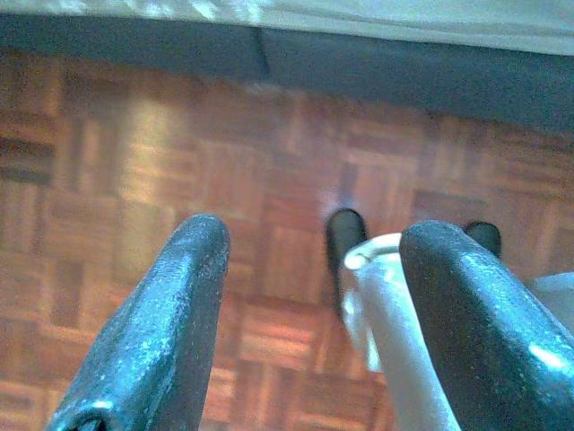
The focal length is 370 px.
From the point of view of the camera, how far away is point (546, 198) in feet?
2.048

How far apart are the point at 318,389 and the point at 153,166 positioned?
0.523 m

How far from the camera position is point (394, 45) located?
1.189 ft

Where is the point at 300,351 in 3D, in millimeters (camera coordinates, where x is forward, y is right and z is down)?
(682, 23, 261)

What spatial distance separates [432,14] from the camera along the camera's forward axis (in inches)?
11.88

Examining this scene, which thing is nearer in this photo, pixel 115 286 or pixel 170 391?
pixel 170 391

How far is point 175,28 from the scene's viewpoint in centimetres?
39.8

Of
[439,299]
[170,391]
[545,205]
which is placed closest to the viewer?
[170,391]

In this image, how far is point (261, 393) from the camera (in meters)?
0.697

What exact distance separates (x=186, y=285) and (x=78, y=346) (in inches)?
31.26

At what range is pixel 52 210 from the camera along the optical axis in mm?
677

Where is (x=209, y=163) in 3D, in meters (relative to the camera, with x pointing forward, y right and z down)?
(0.654, -0.144, -0.091)

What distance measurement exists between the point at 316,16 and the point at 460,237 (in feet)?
1.029

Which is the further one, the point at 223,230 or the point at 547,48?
the point at 547,48

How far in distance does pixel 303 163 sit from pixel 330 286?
23.0 cm

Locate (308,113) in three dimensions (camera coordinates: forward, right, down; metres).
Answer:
(0.635, 0.034, -0.177)

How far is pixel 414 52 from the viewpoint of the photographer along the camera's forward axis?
0.368m

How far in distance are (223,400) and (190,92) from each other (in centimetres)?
59.0

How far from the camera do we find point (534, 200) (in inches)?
24.64

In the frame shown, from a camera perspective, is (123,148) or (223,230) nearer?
(223,230)

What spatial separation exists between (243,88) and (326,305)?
420mm

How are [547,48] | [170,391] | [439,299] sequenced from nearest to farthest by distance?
[170,391], [439,299], [547,48]

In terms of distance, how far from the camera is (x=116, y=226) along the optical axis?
676mm
